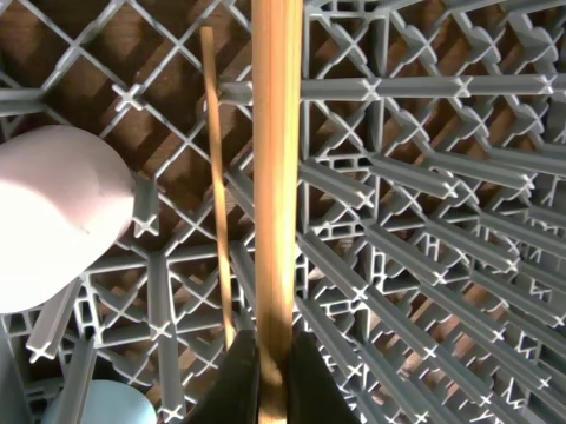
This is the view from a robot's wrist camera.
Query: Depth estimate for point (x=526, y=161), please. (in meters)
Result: Estimated at 0.285 m.
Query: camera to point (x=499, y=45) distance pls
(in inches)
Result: About 10.9 in from the camera.
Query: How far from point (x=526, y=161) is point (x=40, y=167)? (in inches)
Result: That's roughly 12.1 in.
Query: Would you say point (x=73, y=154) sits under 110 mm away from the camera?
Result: No.
